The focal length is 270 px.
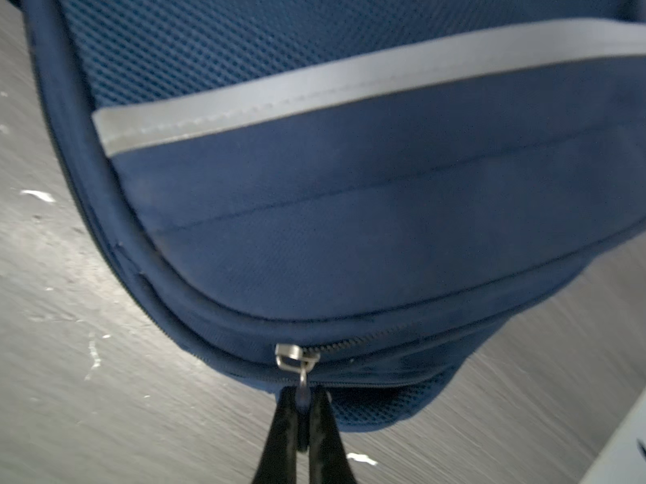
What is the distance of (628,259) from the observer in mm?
289

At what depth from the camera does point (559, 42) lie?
0.074m

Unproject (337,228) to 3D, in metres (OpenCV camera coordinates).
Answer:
(0.003, -0.003, 0.069)

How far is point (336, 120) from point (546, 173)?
0.064 m

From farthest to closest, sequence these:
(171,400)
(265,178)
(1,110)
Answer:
(171,400) → (1,110) → (265,178)

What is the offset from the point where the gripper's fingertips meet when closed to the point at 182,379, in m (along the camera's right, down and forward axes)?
(-0.095, 0.042, 0.096)

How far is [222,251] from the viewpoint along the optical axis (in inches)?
2.52

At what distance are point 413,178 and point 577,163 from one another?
0.176 feet

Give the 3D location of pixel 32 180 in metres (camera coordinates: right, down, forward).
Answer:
(-0.173, -0.035, 0.151)

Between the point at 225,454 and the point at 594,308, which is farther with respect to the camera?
the point at 594,308

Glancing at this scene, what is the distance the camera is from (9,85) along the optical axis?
0.467 ft

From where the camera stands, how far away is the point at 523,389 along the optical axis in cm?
27.7

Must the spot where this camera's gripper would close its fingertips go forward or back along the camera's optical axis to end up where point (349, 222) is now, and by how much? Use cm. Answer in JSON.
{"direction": "back", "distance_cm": 2.5}

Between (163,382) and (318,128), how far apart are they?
205 mm

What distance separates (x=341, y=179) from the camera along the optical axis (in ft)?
0.215

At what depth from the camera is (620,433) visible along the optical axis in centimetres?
32.5

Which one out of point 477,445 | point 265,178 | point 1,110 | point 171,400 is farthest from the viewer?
point 477,445

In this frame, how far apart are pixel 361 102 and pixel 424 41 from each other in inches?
0.91

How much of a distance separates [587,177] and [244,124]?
0.329ft

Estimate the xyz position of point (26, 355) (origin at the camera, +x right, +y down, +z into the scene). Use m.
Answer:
(-0.190, 0.068, 0.162)

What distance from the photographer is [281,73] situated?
6.0 cm

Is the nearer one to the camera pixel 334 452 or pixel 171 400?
pixel 334 452

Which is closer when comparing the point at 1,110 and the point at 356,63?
the point at 356,63

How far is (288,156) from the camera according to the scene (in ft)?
0.201

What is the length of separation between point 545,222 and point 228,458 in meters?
0.247

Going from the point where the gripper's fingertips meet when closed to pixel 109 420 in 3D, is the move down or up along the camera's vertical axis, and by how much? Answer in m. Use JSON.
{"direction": "down", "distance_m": 0.067}

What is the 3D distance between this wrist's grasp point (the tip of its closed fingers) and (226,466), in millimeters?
175
